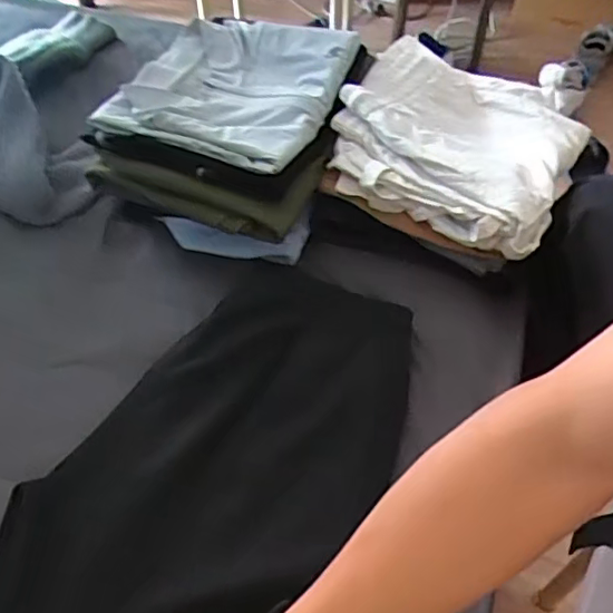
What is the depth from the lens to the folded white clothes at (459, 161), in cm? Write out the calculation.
Opposite edges: (338, 95), (564, 188)
Physical size parallel to the image plane ≈ 29.5 cm
Size in the image = √((564 − 338)² + (188 − 95)²) = 244 px
Focal length ≈ 640 px
Depth = focal length × physical size ÷ size in the image = 640 × 29.5 ÷ 244 = 77.4 cm
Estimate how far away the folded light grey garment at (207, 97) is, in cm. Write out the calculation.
Opposite edges: (88, 124), (359, 39)
Physical size parallel to the image plane ≈ 34.6 cm
Size in the image = √((359 − 88)² + (124 − 39)²) = 284 px
Depth = focal length × physical size ÷ size in the image = 640 × 34.6 ÷ 284 = 78.0 cm
